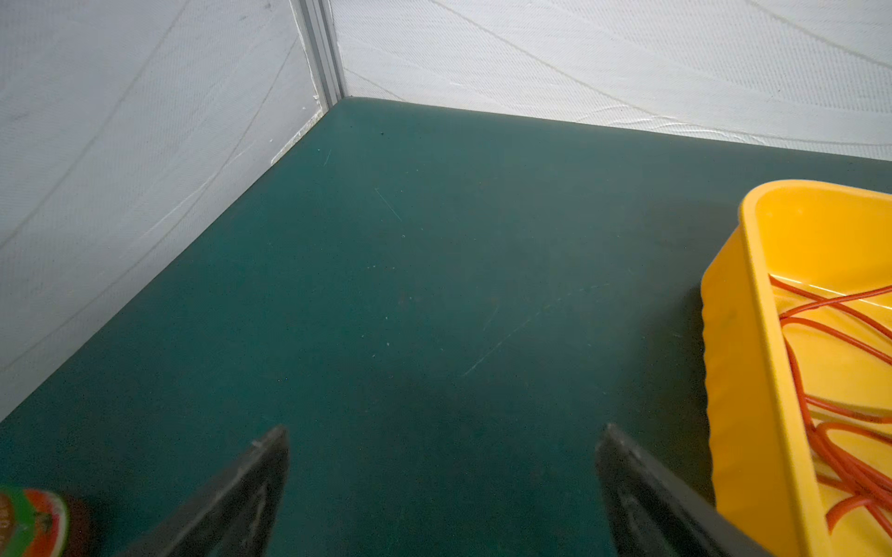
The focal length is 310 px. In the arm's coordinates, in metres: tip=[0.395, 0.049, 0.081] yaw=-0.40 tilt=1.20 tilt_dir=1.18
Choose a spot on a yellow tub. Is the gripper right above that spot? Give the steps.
Yellow tub: at (810, 215)
Where the gripper would land: (441, 494)
Error right in the picture ≈ 0.224 m
Error up in the picture ≈ 0.118 m
Picture right, in the arm's axes = (cos(yaw), sin(yaw)) = (cos(-0.40), sin(-0.40)) = (0.921, -0.389)
Picture up, in the arm's axes = (-sin(yaw), cos(yaw)) = (0.389, 0.921)
Move = error right · picture right + error up · picture up = 0.224 · (0.921, -0.389) + 0.118 · (0.389, 0.921) = (0.252, 0.022) m
Target = tip + move = (0.395, 0.049) + (0.252, 0.022) = (0.647, 0.071) m
Length of the move = √(0.252² + 0.022²) = 0.253 m
Lined up (within 0.02 m)? 0.253 ≥ 0.02, so no
